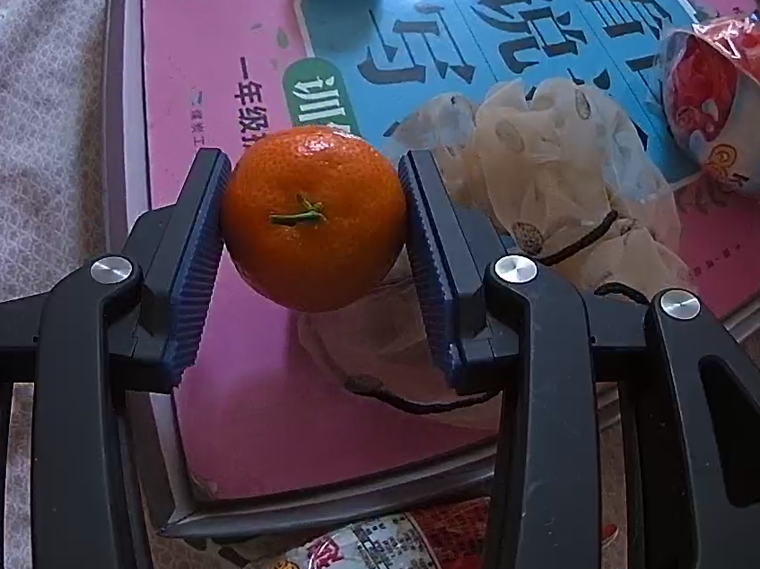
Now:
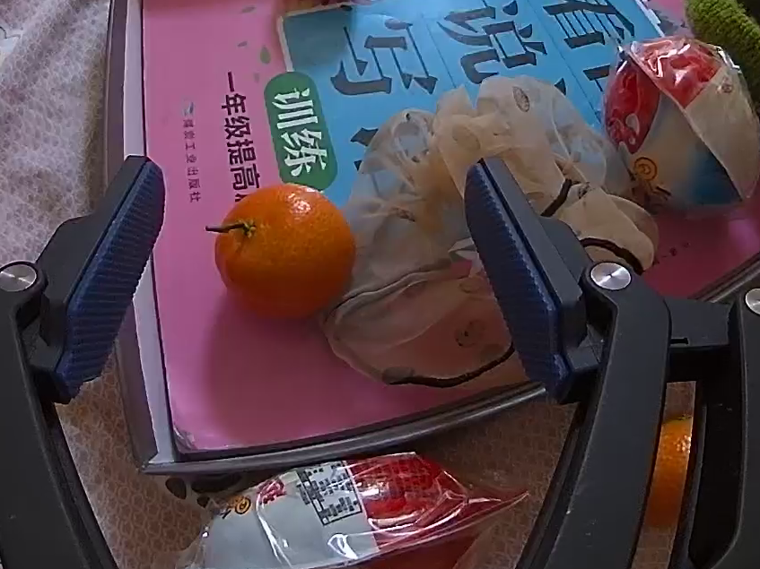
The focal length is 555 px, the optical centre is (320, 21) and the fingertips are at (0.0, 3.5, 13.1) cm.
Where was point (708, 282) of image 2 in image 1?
out of view
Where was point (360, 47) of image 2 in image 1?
[388, 32]
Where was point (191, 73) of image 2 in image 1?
[199, 58]
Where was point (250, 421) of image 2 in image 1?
[276, 463]
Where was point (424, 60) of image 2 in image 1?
[459, 47]
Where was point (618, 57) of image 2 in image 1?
[677, 41]
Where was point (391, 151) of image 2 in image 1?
[427, 144]
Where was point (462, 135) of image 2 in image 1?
[506, 132]
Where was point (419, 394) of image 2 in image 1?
[451, 426]
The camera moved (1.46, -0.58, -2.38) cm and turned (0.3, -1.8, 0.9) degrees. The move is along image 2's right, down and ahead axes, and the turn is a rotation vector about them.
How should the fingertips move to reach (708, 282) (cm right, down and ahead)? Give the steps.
Match in image 1: out of view, so can't triangulate
Estimated depth ≈ 14.2 cm
Right of the camera ≈ 13.5 cm
Down from the camera ≈ 9.1 cm
From the fingertips = (right, down, depth) - fingertips = (13.5, 9.1, 14.2) - (0.0, 3.5, 13.1) = (13.5, 5.6, 1.1) cm
Between the fingers? no
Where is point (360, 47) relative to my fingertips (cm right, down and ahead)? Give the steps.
Match in image 1: (388, 32)
Lens distortion: small
Without the rotation = (388, 32) rotated by (-0.3, 1.8, -0.9) degrees = (406, 34)
Shift in x = 406 - 360 = 46 px
Pixels from centre = 406 - 320 = 86 px
Depth = (focal length · move right - pixels from centre · move ahead) / shift = (555 · 1.46 - 86 · (-2.38)) / 46 = (810.3 - (-204.68)) / 46 = 1014.98 / 46 = 22.1 cm
Right of the camera = (x - centre x) · depth / focal length = (360 - 320) · 22.1 / 555 = 1.6 cm
Down from the camera = (y - centre y) · depth / focal length = (47 - 21) · 22.1 / 555 = 1.0 cm
From the fingertips = (right, down, depth) - fingertips = (1.6, 1.0, 22.1) - (0.0, 3.5, 13.1) = (1.6, -2.5, 9.0) cm
Between the fingers? no
